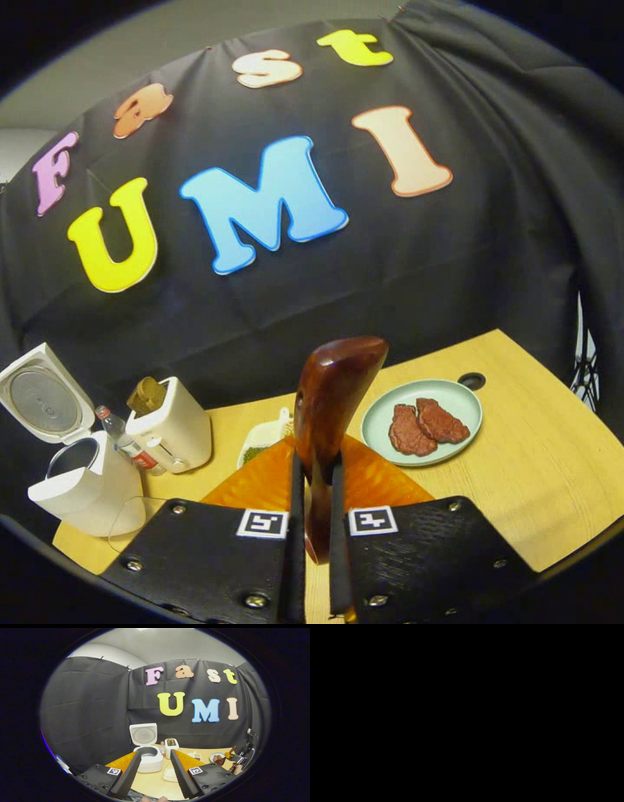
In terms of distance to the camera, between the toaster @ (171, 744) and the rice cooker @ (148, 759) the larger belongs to the toaster.
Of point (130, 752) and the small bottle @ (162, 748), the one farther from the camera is point (130, 752).
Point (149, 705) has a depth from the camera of 108.0 centimetres.
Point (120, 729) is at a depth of 106.6 centimetres.
